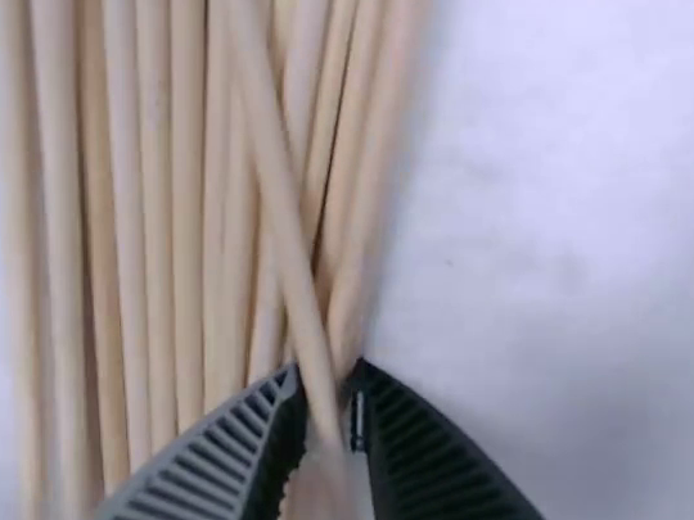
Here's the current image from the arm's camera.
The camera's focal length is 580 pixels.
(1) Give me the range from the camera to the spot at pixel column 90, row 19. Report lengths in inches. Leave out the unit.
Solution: 4.6
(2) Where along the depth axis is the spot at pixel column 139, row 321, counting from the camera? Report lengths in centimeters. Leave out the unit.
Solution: 13.8
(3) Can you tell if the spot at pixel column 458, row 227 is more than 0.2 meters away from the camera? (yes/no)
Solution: no
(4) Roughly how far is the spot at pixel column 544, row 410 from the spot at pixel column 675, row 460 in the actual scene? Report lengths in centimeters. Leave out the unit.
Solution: 3.4
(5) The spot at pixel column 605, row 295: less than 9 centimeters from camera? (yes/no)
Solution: no
